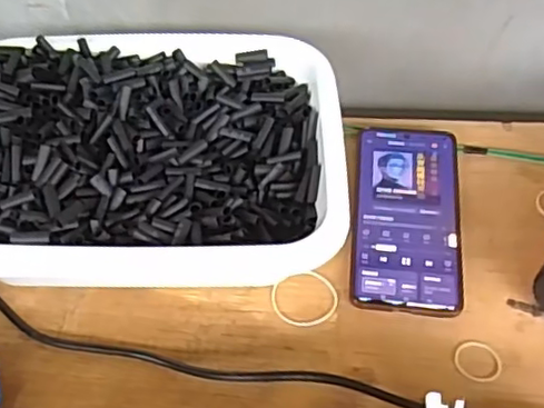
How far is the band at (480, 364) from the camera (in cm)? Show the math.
Edges: (452, 362), (502, 362)
Real size parallel to the image plane ≈ 3.3 cm
Apparent size = 502 - 452 = 50 px
Focal length ≈ 670 px
Depth = focal length × real size / apparent size = 670 × 3.3 / 50 = 44.2 cm
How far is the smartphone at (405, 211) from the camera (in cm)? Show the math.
Edges: (406, 130), (406, 311)
Real size parallel to the image plane ≈ 13.8 cm
Apparent size = 311 - 130 = 181 px
Depth = focal length × real size / apparent size = 670 × 13.8 / 181 = 51.1 cm
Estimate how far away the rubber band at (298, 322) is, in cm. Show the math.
Edges: (270, 299), (338, 299)
Real size parallel to the image plane ≈ 4.9 cm
Apparent size = 338 - 270 = 68 px
Depth = focal length × real size / apparent size = 670 × 4.9 / 68 = 48.3 cm
